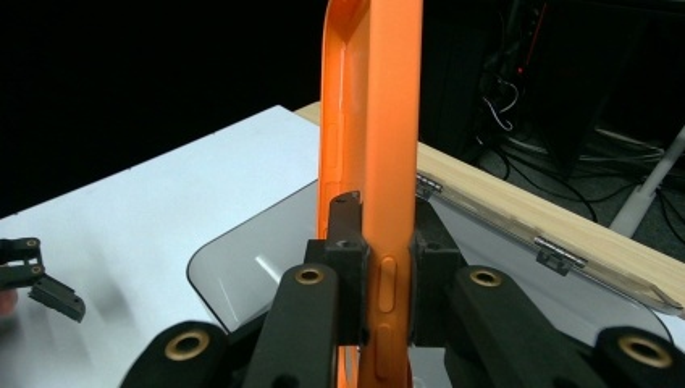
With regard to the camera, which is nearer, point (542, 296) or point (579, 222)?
point (542, 296)

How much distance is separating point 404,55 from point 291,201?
0.688 ft

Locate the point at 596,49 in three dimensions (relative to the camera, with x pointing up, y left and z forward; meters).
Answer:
(0.458, -0.807, 1.104)

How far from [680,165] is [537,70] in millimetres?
684

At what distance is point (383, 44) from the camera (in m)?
0.075

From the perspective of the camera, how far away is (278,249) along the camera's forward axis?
0.292 meters

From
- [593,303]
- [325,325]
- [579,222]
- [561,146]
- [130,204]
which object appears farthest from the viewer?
[561,146]

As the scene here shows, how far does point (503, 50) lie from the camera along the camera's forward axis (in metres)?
1.419

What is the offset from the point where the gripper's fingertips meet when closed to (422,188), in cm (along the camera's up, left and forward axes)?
(1.1, -5.4, 16.3)

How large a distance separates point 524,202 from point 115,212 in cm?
48.1

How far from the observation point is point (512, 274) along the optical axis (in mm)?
322

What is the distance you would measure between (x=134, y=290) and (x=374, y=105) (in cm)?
34.0

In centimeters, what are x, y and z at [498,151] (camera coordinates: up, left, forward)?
(18.7, -68.3, 153.3)

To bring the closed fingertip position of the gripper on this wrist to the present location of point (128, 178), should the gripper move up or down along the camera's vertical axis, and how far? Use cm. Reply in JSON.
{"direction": "up", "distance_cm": 2.7}

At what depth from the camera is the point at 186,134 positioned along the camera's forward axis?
77.6 centimetres

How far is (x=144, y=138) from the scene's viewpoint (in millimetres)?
719

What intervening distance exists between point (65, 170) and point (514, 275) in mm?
754

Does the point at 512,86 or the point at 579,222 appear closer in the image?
the point at 579,222

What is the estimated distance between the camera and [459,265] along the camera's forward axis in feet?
0.240

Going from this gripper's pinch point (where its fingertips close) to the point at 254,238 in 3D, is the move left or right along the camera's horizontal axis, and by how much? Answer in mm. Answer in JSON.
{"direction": "left", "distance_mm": 75}

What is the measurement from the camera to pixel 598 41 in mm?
1092

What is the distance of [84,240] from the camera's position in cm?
38.0

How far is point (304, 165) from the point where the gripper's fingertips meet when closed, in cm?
35.8

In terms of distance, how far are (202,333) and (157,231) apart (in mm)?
371

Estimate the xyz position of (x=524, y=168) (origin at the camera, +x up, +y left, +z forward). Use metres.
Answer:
(0.102, -0.747, 1.436)

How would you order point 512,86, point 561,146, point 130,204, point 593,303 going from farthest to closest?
point 512,86 > point 561,146 > point 130,204 > point 593,303
